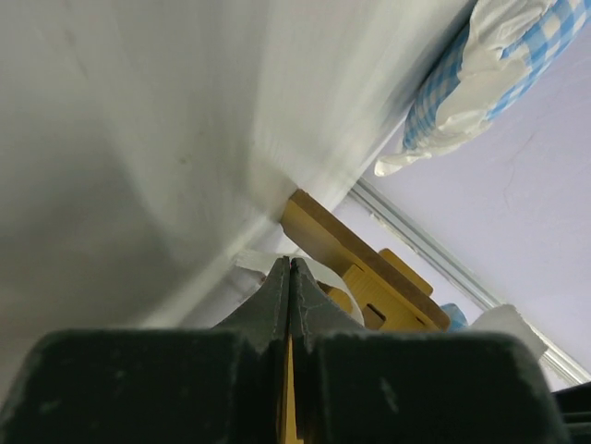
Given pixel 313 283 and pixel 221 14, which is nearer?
pixel 221 14

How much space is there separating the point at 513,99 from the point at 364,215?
507 millimetres

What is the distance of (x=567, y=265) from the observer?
552 mm

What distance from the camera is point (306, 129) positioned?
125mm

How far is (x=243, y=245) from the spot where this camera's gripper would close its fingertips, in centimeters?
4.3

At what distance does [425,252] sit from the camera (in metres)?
0.723

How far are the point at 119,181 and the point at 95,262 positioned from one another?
2.1cm

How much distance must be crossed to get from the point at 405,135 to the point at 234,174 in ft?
1.135

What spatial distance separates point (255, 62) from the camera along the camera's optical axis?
0.063m

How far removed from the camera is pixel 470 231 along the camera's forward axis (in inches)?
25.09

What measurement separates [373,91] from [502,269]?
0.601 metres

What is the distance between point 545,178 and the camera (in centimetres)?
47.8

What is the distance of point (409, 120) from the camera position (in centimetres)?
37.4

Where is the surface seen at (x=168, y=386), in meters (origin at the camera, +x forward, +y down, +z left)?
(0.030, 0.014, 0.011)

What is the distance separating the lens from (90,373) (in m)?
0.031

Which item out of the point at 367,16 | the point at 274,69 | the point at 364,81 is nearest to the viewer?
the point at 274,69

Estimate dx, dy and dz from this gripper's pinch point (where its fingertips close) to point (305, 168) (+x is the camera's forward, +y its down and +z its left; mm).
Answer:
(27, -43, -7)

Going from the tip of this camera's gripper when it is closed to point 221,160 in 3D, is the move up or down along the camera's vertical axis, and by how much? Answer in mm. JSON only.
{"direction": "up", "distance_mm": 31}

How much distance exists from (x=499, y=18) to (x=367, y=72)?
0.116 m

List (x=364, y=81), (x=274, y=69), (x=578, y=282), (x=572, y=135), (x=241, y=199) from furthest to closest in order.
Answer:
1. (x=578, y=282)
2. (x=572, y=135)
3. (x=364, y=81)
4. (x=241, y=199)
5. (x=274, y=69)

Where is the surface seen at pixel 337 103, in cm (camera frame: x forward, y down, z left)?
(13.4, -4.5, -1.6)

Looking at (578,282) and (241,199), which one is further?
(578,282)

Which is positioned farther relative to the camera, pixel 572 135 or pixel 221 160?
pixel 572 135

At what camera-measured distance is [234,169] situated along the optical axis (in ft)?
0.305

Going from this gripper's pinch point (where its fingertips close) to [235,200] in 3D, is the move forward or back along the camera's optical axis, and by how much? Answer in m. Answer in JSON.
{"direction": "back", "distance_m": 0.035}

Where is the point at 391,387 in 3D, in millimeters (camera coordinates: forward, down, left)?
(30, 14, -8)

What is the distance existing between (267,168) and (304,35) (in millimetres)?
53
